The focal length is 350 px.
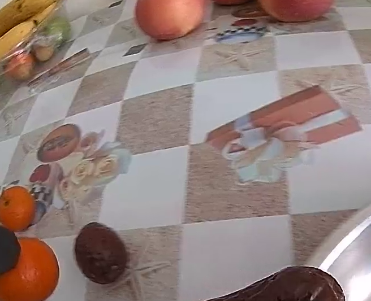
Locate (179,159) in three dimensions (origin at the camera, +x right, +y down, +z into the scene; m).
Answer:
(-0.005, 0.007, 0.247)

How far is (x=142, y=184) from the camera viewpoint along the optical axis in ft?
0.806

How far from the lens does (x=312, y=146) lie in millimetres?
215

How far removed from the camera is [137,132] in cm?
27.9

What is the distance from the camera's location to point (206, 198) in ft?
0.722

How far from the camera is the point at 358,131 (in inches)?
8.26

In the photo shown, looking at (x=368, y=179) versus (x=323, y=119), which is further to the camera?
(x=323, y=119)

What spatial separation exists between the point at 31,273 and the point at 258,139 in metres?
0.171

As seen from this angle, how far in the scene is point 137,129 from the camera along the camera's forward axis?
282 mm

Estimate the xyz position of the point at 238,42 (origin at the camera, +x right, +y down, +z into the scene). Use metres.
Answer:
(0.044, -0.103, 0.313)

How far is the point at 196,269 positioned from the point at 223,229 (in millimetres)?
29

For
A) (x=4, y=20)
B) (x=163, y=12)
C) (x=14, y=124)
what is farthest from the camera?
(x=4, y=20)

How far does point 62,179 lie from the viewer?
0.925 feet

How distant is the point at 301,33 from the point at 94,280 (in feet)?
0.865

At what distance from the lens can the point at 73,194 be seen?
26.6 cm

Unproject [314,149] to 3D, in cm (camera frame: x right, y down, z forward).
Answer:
(8.2, -0.2, 21.3)

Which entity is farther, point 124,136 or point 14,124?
point 14,124

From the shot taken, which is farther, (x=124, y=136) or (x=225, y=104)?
(x=124, y=136)

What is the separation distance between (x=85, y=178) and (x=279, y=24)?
0.227 metres

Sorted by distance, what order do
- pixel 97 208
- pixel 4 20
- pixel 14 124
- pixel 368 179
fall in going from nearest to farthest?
pixel 368 179
pixel 97 208
pixel 14 124
pixel 4 20

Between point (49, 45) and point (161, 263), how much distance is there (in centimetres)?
36.1

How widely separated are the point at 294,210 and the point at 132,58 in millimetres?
243

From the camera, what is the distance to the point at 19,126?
363 millimetres
